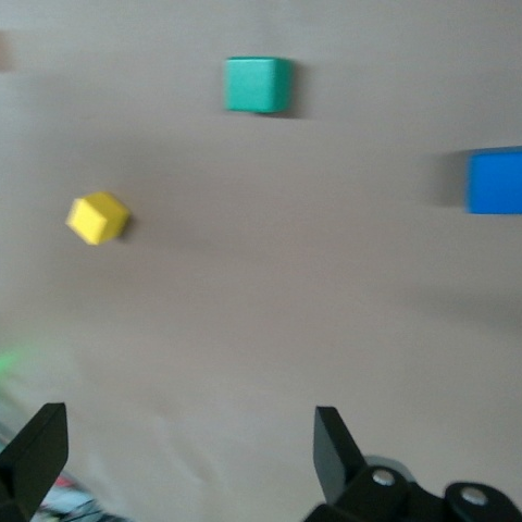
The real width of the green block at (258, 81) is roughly 0.049m.
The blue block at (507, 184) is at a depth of 0.335m.
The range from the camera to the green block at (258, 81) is 0.394m.
